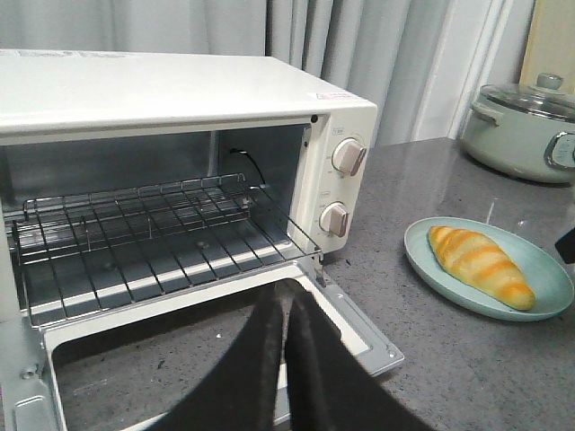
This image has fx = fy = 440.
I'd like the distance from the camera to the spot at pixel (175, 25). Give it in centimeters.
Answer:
59.0 centimeters
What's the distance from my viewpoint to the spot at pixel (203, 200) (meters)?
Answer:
0.563 meters
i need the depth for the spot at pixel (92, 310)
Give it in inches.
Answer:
14.2 inches
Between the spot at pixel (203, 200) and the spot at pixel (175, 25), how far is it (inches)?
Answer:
9.3 inches
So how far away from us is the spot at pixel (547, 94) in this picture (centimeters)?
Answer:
89.9 centimeters
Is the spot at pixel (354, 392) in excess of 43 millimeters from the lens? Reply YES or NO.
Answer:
YES
